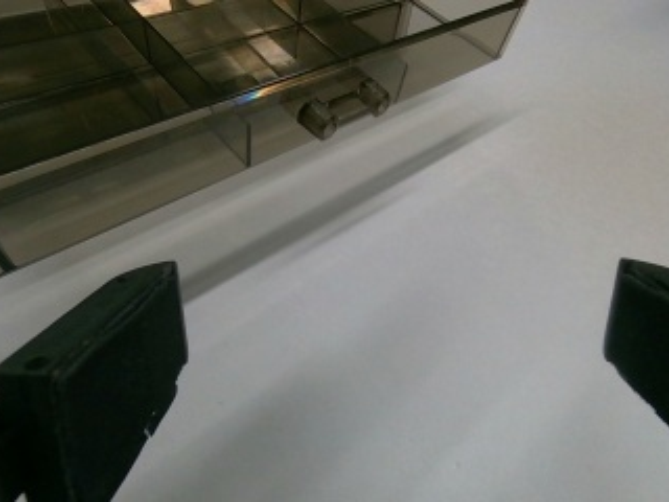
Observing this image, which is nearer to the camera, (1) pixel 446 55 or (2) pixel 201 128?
(2) pixel 201 128

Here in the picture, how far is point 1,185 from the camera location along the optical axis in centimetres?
9.8

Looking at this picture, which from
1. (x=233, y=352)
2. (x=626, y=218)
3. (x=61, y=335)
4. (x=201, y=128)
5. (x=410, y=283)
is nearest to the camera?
(x=61, y=335)

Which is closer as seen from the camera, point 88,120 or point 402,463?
point 402,463

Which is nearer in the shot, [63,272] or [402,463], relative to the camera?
[402,463]

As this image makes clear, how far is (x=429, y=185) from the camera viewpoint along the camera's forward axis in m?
0.209

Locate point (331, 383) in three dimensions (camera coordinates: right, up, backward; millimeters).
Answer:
(-1, -42, -144)

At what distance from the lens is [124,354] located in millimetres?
69

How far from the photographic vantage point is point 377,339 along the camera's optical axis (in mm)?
156

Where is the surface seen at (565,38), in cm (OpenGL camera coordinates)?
(17.0, 15.6, -32.7)

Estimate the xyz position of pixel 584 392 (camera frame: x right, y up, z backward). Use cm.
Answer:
(8.5, -4.8, -15.2)

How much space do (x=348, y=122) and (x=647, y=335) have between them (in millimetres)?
110

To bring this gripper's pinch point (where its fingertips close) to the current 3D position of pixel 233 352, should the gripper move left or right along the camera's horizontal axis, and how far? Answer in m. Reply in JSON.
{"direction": "left", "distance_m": 0.046}

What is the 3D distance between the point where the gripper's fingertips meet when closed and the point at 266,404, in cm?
5.7

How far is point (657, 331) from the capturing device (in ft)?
0.247

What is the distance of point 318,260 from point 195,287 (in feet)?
0.151

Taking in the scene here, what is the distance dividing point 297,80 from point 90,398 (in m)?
0.106

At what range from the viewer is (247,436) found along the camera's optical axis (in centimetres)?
13.2

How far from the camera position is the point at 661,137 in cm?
25.9

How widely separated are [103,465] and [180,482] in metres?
0.068

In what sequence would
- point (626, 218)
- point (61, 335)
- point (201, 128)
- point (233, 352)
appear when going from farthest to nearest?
point (626, 218) > point (233, 352) > point (201, 128) > point (61, 335)

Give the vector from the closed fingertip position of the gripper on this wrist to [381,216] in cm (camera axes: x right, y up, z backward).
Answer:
(0.7, 2.2, -7.9)

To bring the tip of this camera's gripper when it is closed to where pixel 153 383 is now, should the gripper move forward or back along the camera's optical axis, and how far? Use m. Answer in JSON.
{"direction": "back", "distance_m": 0.037}

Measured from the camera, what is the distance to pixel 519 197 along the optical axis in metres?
0.210

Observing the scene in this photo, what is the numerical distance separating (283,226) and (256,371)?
62 mm

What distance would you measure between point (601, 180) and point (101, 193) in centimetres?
22.4

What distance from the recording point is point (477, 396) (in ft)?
0.482
